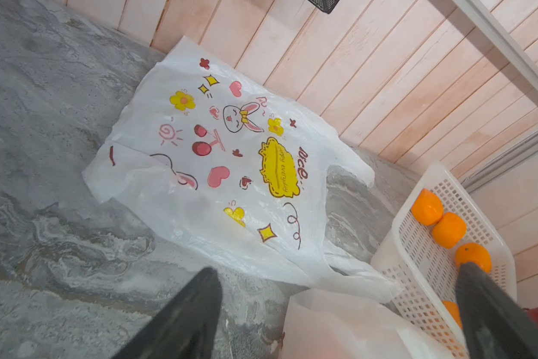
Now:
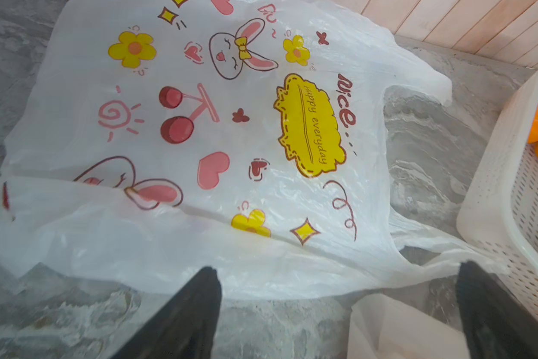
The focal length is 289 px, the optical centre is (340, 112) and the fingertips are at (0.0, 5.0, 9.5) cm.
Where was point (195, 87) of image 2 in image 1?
[213, 130]
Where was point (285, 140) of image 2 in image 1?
[264, 172]
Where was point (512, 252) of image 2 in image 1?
[409, 282]
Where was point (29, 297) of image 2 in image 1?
[91, 223]
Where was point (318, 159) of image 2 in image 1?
[282, 188]
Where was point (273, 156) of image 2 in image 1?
[255, 178]
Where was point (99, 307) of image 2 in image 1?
[129, 243]
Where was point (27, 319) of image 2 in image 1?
[87, 235]
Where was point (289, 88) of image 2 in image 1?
[269, 144]
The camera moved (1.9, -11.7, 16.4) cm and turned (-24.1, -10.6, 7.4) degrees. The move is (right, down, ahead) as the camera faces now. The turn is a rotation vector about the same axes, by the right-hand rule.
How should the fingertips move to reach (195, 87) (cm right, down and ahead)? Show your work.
Match in image 1: (213, 130)
Lens distortion: small
Without the rotation = (213, 130) rotated by (24.1, 10.6, -7.4) degrees = (264, 20)
Disparity in x = 264 - 195 = 69 px
Pixels from centre = 264 - 340 = -76 px
Depth = (focal length * move right - pixels from centre * move ahead) / disparity = (289 * 1.9 - (-76) * 16.4) / 69 = (549.1 - (-1246.4)) / 69 = 1795.5 / 69 = 26.0 cm
Right of the camera ≈ -13.0 cm
Down from the camera ≈ -2.1 cm
Offset = (right, down, depth) - fingertips = (-13.0, -2.1, 26.0) - (0.0, 5.0, 9.5) = (-13.0, -7.1, 16.5) cm
Would closing now pinch that exact spot? no
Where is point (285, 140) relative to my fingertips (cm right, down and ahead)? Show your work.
Match in image 1: (264, 172)
Lens distortion: small
Without the rotation = (264, 172) rotated by (24.1, 10.6, -7.4) degrees = (320, 54)
Disparity in y = 54 - 140 = -86 px
Pixels from centre = 54 - 112 = -58 px
Depth = (focal length * move down - pixels from centre * move ahead) / disparity = (289 * (-11.7) - (-58) * 16.4) / (-86) = (-3381.3 - (-951.2)) / (-86) = -2430.1 / (-86) = 28.3 cm
Right of the camera = (x - centre x) * depth / focal length = (285 - 340) * 28.3 / 289 = -5.4 cm
Down from the camera = (y - centre y) * depth / focal length = (140 - 112) * 28.3 / 289 = 2.7 cm
Offset = (right, down, depth) - fingertips = (-5.4, 2.7, 28.3) - (0.0, 5.0, 9.5) = (-5.4, -2.3, 18.8) cm
Would closing now pinch that exact spot? no
